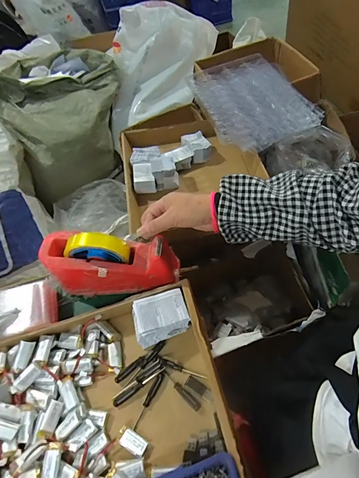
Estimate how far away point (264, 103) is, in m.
0.886
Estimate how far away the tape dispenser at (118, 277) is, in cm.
49.4
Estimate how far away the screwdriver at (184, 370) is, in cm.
45.5
